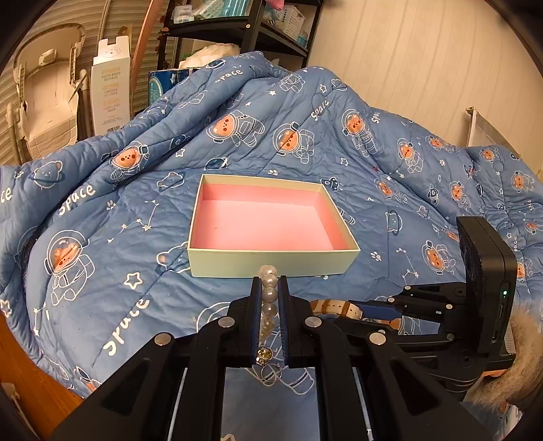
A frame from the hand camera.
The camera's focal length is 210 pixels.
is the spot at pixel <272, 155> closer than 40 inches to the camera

yes

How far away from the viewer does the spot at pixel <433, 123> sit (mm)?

about 936 millimetres

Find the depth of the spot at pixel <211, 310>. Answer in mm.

about 196 millimetres

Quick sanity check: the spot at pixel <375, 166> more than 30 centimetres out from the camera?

yes

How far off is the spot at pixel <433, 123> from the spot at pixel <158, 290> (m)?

about 1.606 metres

